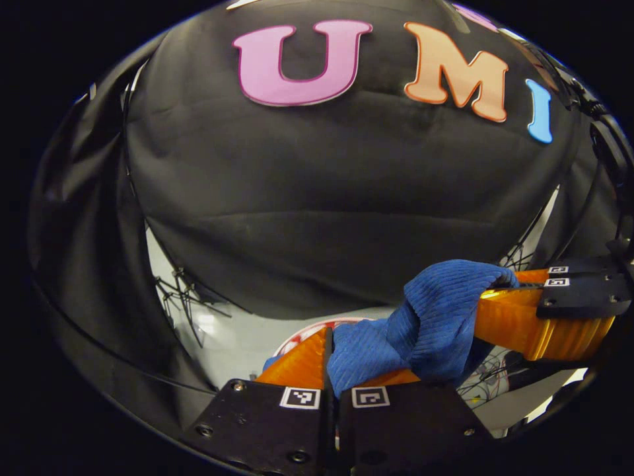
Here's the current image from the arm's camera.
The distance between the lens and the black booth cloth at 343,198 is 0.496 metres.
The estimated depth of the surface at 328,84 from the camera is 0.322 metres.
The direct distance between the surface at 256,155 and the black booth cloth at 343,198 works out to 0.236 metres.
